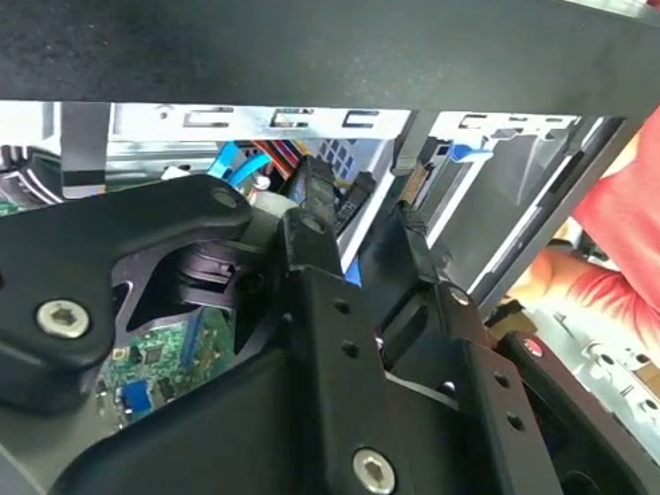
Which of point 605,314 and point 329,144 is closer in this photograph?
point 329,144

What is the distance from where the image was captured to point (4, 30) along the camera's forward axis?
82 mm

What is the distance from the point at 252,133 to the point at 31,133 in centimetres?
4.9

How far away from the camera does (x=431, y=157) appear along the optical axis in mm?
203

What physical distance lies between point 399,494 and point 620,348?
2.64m

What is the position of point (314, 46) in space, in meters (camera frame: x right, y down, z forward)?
(-0.003, -0.044, 0.115)

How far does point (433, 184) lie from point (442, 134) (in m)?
0.05

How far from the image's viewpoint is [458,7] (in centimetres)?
12.8

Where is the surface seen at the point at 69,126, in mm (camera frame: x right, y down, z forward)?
(-52, -24, 104)

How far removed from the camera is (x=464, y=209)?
30.3 cm

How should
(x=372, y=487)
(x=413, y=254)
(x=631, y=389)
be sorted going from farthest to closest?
(x=631, y=389) → (x=413, y=254) → (x=372, y=487)

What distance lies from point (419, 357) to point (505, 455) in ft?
0.13

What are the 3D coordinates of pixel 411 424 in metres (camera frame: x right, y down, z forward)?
(0.013, 0.027, 0.083)

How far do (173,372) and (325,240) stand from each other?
1.342 feet

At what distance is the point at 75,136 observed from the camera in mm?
106

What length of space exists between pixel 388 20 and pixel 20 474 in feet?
0.36

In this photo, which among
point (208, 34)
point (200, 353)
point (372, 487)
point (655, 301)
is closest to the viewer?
point (372, 487)

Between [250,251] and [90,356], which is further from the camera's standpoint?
[250,251]

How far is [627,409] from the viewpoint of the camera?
2324 millimetres

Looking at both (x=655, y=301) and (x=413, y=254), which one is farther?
(x=655, y=301)

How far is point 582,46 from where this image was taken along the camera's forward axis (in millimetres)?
165

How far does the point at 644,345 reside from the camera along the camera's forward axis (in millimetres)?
835

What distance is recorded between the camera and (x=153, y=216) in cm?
9.4
